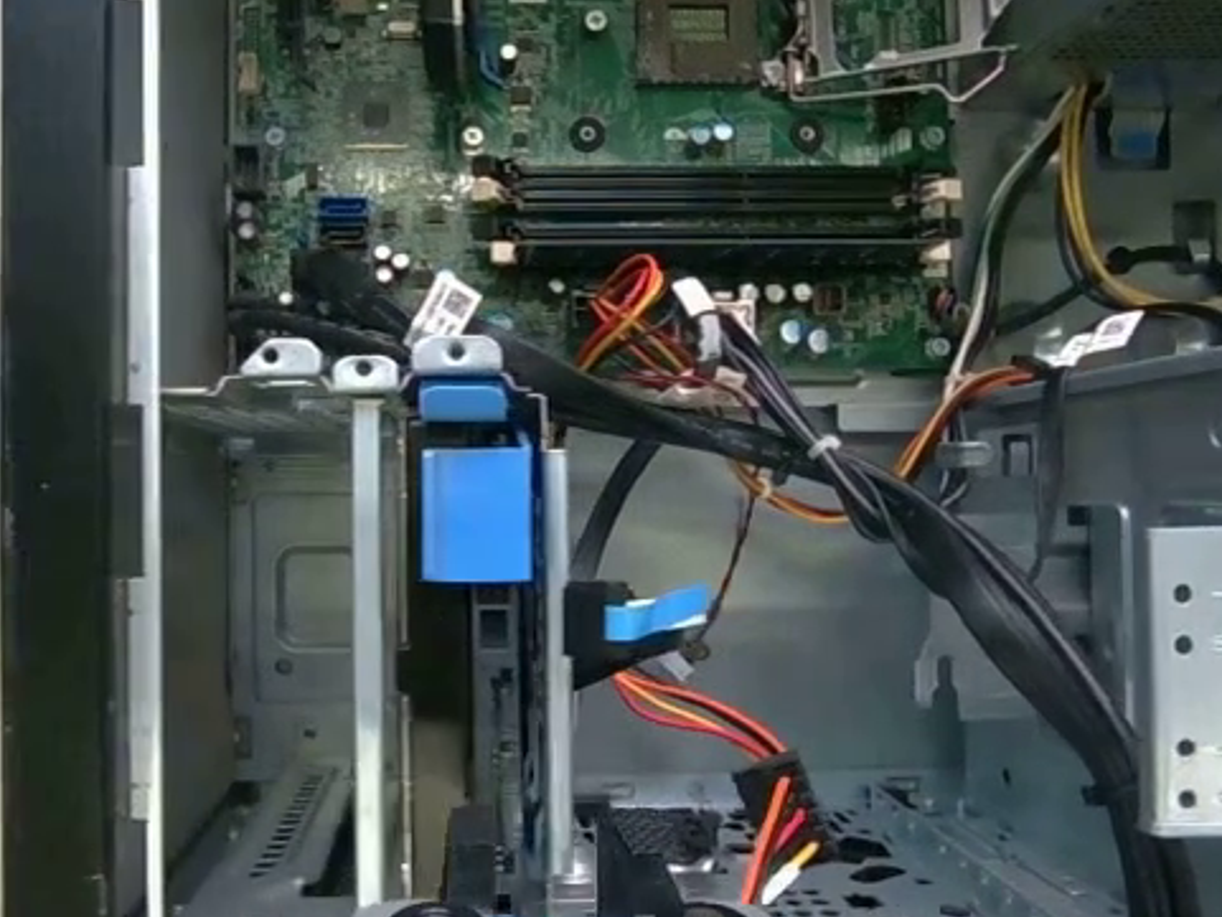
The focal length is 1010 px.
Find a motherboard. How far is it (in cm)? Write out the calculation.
Position in the image: (506, 52)
Edges: (237, 113), (948, 113)
Span in the image = 948 - 237 = 711 px
True span ≈ 24.0 cm
Distance = focal length × true span / span in the image = 1010 × 24.0 / 711 = 34.1 cm
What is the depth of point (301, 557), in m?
0.348
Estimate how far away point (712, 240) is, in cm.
33.0
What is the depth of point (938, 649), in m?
0.295
